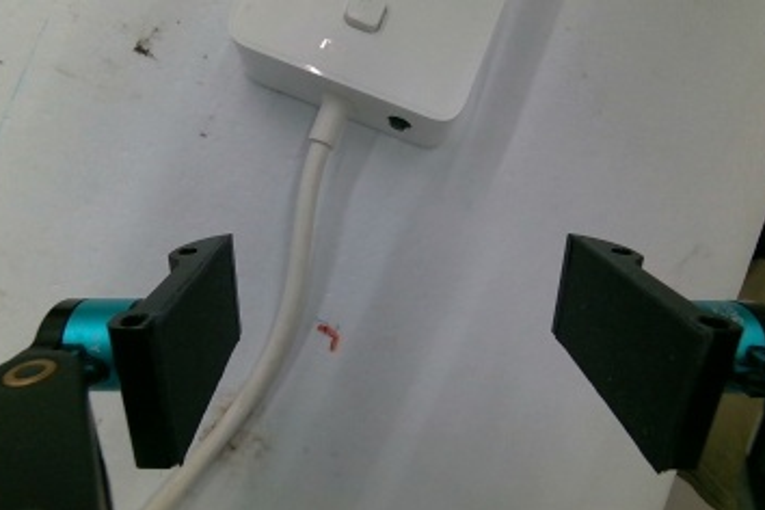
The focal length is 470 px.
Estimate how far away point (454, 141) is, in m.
0.187
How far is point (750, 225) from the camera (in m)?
0.188
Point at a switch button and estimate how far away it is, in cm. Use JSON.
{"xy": [368, 22], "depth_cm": 15.7}
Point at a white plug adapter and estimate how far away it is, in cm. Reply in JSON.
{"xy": [385, 52], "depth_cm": 15.8}
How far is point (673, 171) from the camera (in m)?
0.188
